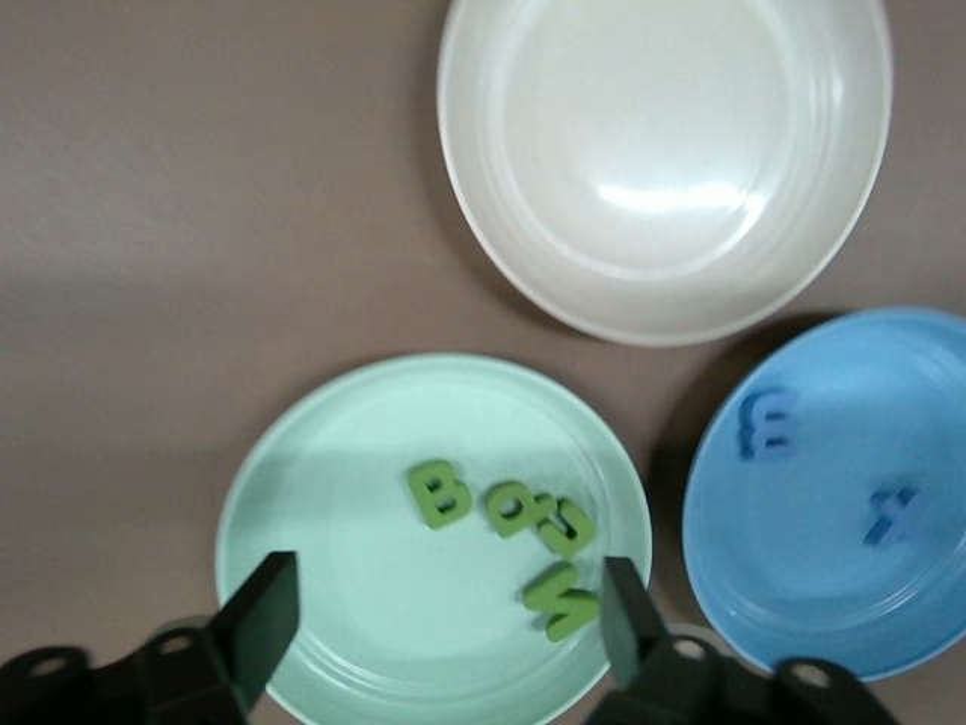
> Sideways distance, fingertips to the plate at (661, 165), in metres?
right by 0.089 m
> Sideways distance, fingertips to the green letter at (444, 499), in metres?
left by 0.010 m
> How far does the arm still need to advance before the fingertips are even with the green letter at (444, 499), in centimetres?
roughly 11.4 cm
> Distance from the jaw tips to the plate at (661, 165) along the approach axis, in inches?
roughly 4.4 in
